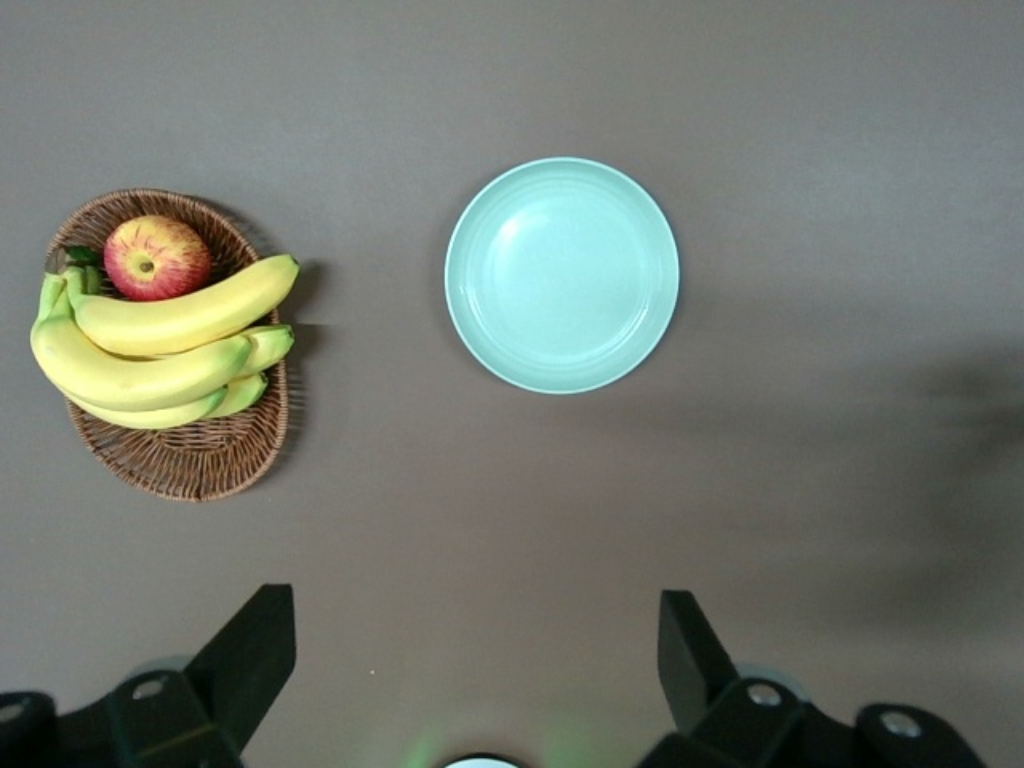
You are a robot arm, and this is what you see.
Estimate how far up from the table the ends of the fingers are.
41.6 cm
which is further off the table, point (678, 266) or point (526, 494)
point (678, 266)
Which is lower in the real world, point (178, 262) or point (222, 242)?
point (222, 242)
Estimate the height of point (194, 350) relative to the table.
8.6 cm
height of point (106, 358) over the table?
9.6 cm
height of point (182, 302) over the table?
8.2 cm
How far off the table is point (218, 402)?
7.1 cm
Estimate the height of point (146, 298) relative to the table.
7.2 cm
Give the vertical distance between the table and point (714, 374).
0.0 cm
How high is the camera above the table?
55.9 cm
